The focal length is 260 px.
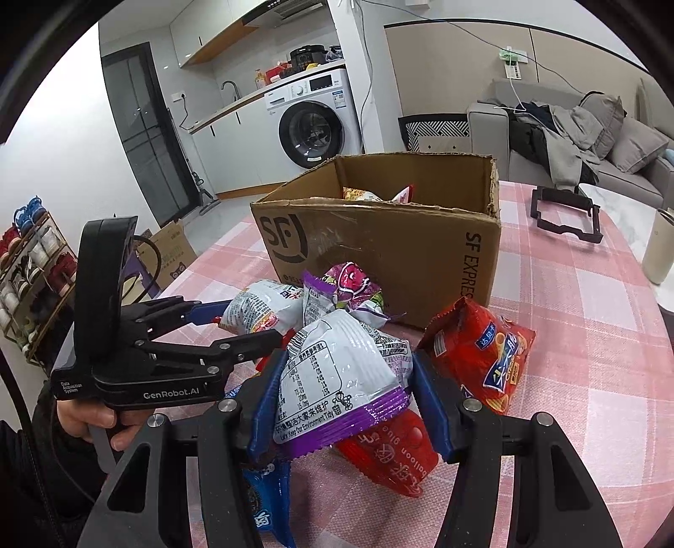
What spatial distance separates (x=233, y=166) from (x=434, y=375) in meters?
2.726

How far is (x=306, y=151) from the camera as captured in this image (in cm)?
174.0

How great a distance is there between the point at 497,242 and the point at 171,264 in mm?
1832

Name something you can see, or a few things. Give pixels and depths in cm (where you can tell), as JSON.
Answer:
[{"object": "red chip bag", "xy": [480, 354], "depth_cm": 12.6}, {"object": "blue cookie packet", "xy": [266, 498], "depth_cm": 12.2}, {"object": "red balloon-glue packet", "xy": [388, 451], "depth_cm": 10.6}, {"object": "white cup", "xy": [661, 249]}]

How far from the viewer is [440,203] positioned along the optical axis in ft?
0.968

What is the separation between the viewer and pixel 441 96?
1490 millimetres

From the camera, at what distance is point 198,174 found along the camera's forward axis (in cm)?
234.6

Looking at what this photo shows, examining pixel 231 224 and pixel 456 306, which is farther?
pixel 231 224

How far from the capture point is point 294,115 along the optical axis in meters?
1.505

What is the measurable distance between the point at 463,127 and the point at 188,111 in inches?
108.68

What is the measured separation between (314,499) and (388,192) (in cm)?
33.8

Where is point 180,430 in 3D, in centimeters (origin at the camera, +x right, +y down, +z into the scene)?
(-5.6, 4.6, 6.3)

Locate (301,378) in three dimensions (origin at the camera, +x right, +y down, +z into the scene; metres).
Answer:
(-0.019, 0.034, 0.097)

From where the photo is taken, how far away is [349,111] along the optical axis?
1.377 m

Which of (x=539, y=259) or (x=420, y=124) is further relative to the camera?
(x=420, y=124)

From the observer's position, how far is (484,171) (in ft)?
0.782

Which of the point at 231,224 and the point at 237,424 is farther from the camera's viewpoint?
the point at 231,224

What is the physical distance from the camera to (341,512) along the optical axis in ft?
0.408
